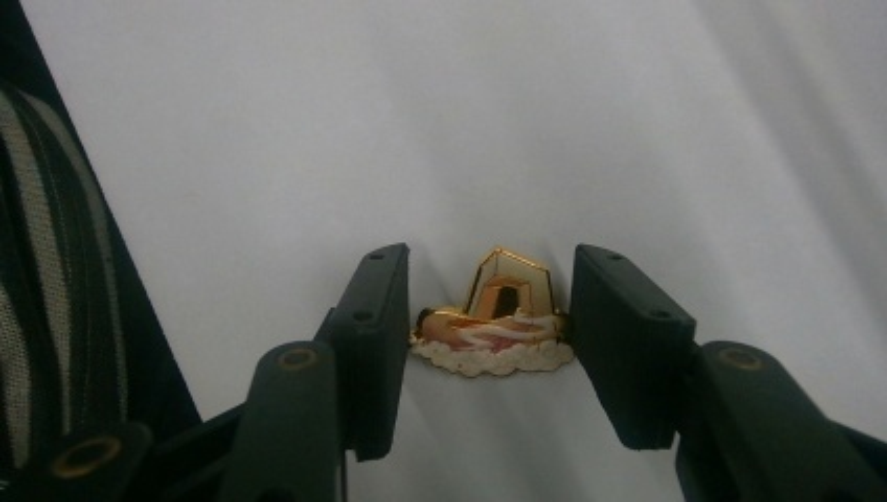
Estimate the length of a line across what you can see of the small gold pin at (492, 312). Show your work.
Actual size ≈ 2.8 cm
Edges: (416, 322), (553, 305)
Size in pixels = √((553 - 416)² + (322 - 305)²) = 138 px
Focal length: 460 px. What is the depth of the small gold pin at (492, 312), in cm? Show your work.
Distance from the camera = focal length · actual size / size in pixels = 460 · 2.8 / 138 = 9.3 cm
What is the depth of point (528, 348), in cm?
9.0
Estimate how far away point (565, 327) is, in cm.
9.1
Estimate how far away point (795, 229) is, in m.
0.114
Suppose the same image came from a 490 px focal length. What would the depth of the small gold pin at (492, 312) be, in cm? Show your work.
Distance from the camera = focal length · actual size / size in pixels = 490 · 2.8 / 138 = 9.9 cm
